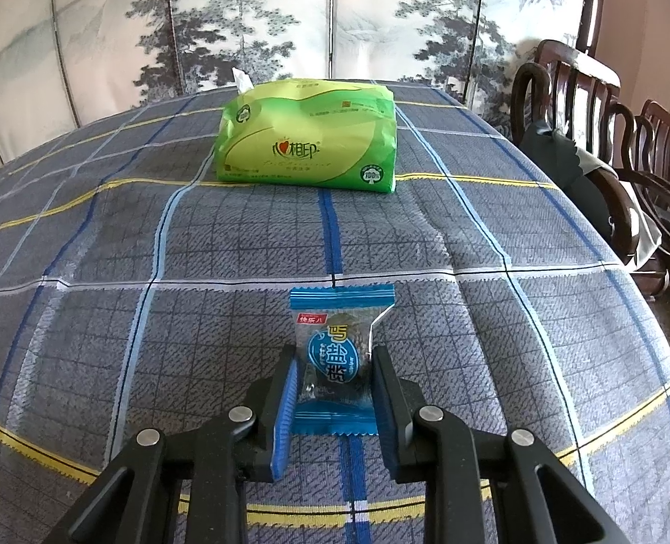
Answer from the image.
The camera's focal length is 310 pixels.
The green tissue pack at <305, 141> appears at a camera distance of 20 cm.
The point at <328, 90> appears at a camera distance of 20 cm.
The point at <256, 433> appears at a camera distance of 7 cm.
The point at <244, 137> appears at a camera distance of 20 cm.
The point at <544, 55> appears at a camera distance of 80 cm.
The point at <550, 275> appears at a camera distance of 18 cm.
